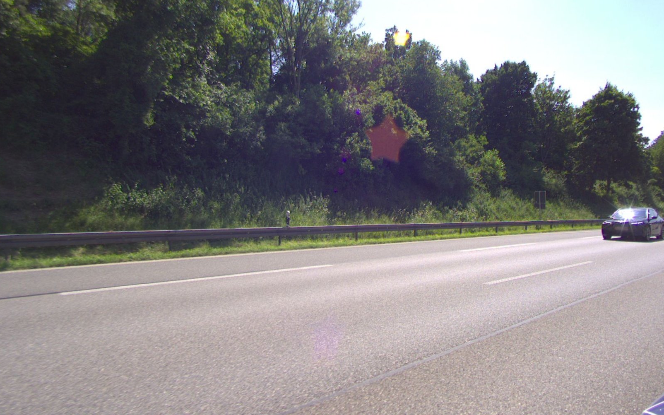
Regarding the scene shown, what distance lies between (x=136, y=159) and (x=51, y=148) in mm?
3248

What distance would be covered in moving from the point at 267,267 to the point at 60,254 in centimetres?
714

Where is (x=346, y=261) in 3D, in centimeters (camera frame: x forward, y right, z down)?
(1142, 40, 144)

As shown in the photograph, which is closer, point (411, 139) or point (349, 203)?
point (349, 203)

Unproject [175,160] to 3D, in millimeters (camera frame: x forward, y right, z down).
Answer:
(19263, -7382, -2143)

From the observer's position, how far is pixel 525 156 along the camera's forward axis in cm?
4828

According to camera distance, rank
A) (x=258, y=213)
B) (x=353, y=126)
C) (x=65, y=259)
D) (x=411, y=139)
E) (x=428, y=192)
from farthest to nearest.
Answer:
1. (x=428, y=192)
2. (x=411, y=139)
3. (x=353, y=126)
4. (x=258, y=213)
5. (x=65, y=259)

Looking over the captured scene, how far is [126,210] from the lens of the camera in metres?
15.6

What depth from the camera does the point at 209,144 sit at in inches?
801

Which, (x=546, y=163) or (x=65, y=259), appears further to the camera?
(x=546, y=163)

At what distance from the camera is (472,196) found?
114 feet

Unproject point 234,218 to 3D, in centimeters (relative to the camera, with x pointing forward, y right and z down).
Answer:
(1732, -411, 43)

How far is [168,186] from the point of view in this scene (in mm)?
17115

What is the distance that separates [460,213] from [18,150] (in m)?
25.2

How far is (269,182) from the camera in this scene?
21506 millimetres

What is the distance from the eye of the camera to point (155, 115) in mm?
18152

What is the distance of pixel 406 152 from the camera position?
30.9 metres

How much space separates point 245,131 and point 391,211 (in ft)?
33.2

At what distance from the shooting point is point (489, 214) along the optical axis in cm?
3156

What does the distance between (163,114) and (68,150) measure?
4110mm

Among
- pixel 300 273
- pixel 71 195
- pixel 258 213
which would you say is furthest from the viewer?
pixel 258 213

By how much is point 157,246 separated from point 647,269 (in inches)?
524
